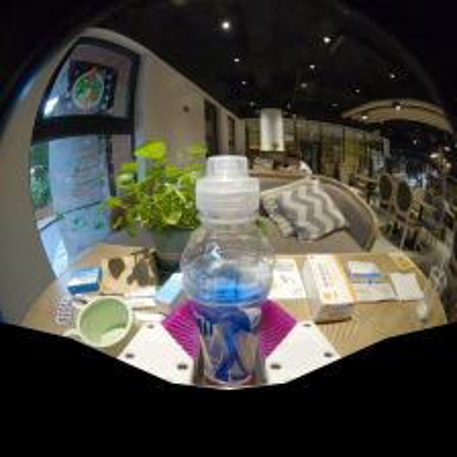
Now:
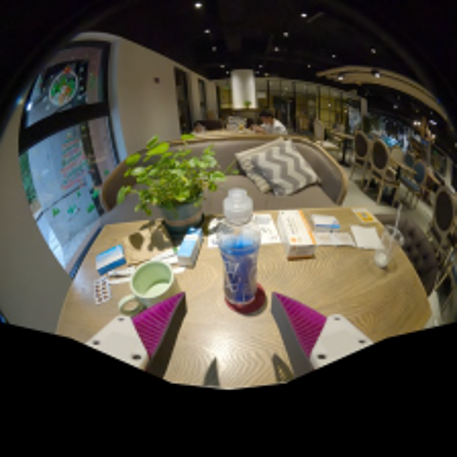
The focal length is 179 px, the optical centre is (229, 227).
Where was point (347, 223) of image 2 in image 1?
[386, 270]
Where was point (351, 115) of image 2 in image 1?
[374, 158]
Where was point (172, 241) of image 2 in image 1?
[158, 278]
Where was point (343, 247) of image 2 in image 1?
[385, 303]
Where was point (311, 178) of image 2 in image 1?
[338, 222]
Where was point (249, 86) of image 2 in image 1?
[278, 127]
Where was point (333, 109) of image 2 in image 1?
[357, 153]
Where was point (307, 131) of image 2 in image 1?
[332, 177]
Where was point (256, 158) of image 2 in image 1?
[280, 197]
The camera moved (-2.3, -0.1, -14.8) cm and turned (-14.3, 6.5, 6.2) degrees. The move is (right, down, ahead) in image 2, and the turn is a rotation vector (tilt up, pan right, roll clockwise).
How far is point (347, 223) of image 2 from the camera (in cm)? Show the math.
Match in image 1: (386, 270)
Lens distortion: too large to triangulate
Estimated depth ≈ 54.9 cm
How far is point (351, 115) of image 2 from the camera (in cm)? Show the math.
Match in image 1: (374, 158)
Lens distortion: too large to triangulate
Estimated depth ≈ 420.1 cm
